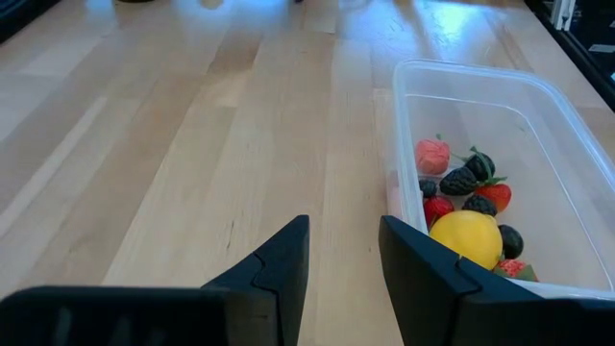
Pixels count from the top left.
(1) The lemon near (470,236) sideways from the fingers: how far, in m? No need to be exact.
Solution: Approximately 0.10 m to the right.
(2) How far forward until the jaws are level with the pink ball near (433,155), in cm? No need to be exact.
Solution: Something like 18 cm.
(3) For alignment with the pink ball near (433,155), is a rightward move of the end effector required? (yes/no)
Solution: Yes
